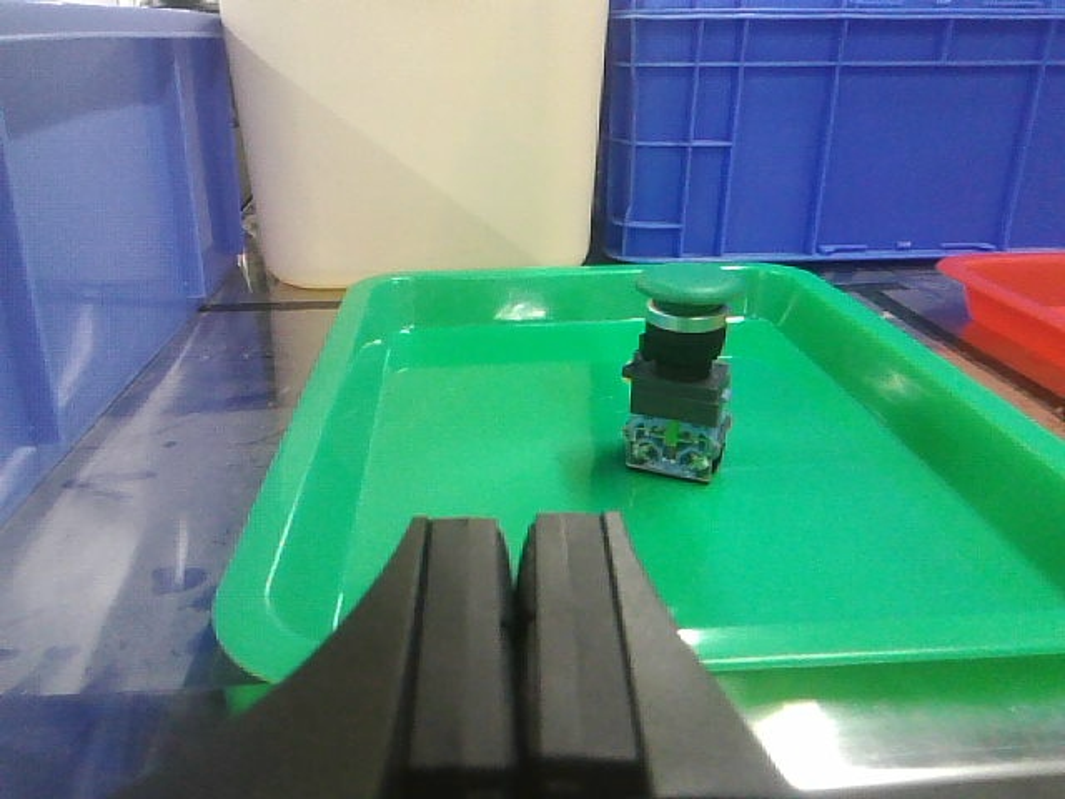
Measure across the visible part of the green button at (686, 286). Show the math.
True span ≈ 3.5 cm
Edges: (638, 286), (743, 286)
Apparent span = 743 − 638 = 105 px
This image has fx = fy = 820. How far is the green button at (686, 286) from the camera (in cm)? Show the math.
Distance = focal length × true span ÷ apparent span = 820 × 3.5 ÷ 105 = 27.3 cm
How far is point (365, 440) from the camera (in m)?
0.332
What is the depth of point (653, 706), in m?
0.073
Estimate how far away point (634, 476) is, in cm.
31.0
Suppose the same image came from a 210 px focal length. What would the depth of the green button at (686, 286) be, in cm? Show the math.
Distance = focal length × true span ÷ apparent span = 210 × 3.5 ÷ 105 = 7.0 cm
